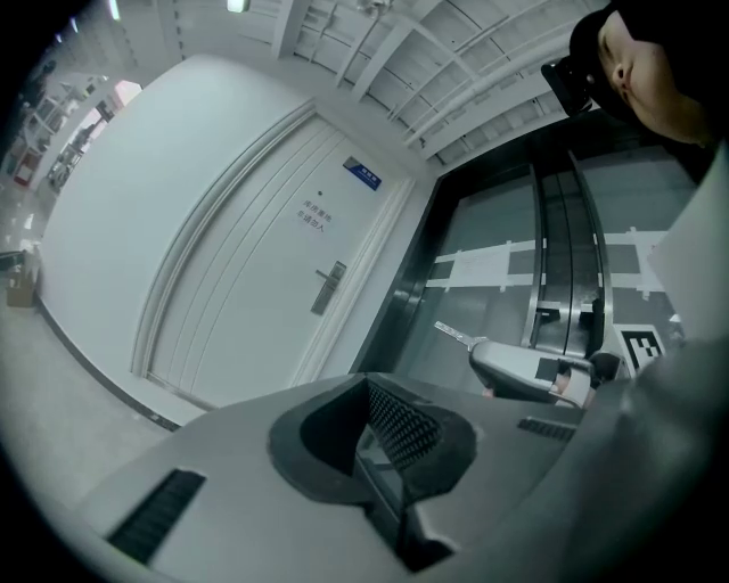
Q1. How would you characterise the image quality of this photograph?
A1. Slightly soft, with strong fisheye distortion.

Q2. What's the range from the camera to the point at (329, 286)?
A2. Its depth is about 1002mm.

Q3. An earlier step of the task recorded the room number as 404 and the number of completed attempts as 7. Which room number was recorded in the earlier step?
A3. The recorded room number was 404.

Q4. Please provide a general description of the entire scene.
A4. A wide-angle, tilted view shows an indoor space with a white door and a dark-framed glass door or partition beside it. Part of a grey gripper fills the foreground, and a person's face is partly visible at the upper right. Exposed beams and pipes run across the pale ceiling.

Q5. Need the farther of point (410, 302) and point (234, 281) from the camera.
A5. Point (410, 302) lies farther out.

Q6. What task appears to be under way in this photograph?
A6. Possibly operating a dark-framed glass door.

